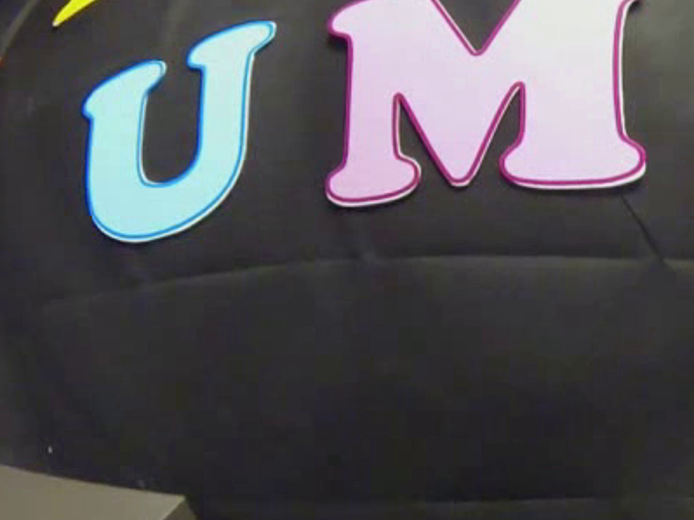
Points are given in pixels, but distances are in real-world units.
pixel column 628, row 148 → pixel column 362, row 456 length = 237mm
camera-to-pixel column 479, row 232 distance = 262mm
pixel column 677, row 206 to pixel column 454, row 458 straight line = 196mm
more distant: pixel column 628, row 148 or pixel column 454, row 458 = pixel column 454, row 458
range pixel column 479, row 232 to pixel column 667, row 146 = 99mm
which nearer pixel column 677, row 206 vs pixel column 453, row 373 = pixel column 677, row 206
